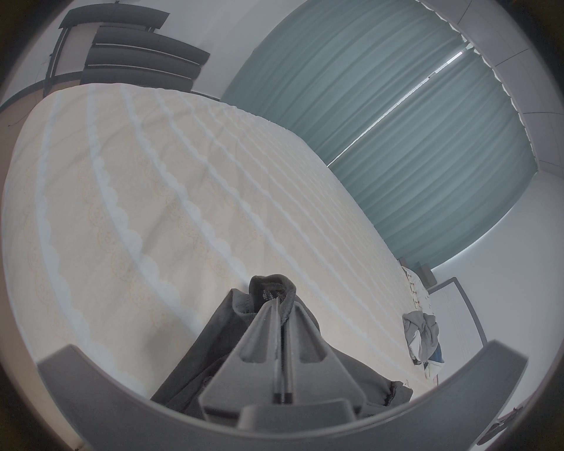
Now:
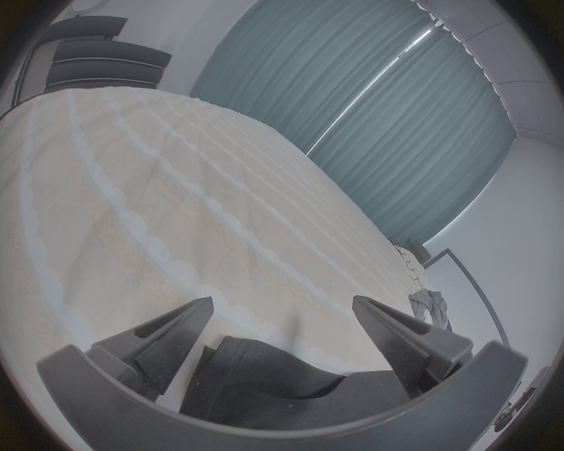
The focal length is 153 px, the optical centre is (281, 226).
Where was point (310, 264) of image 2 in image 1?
[310, 261]
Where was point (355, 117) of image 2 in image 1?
[380, 134]
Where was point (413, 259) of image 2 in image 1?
[417, 282]
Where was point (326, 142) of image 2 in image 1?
[349, 156]
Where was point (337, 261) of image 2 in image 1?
[334, 264]
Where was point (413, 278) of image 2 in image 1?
[414, 301]
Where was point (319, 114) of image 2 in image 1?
[345, 128]
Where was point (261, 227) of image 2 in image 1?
[276, 226]
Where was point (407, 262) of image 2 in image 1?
[412, 284]
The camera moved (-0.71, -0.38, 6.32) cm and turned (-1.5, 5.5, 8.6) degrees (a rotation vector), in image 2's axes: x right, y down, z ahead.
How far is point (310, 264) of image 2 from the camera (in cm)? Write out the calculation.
In image 1: (310, 261)
Lens distortion: small
With the camera's turn undone = (310, 261) rotated by (1.5, -5.5, -8.6) degrees = (299, 253)
Shift in x = 299 - 310 = -11 px
Pixels from centre = 299 - 281 = 18 px
Depth = (focal length * move right - pixels from centre * move ahead) / shift = (153 * (-0.71) - 18 * 6.32) / (-11) = (-108.63 - 113.76) / (-11) = -222.39 / (-11) = 20.2 cm
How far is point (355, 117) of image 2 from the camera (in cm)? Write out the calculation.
In image 1: (380, 134)
Lens distortion: too large to triangulate
Estimated depth: about 110.8 cm
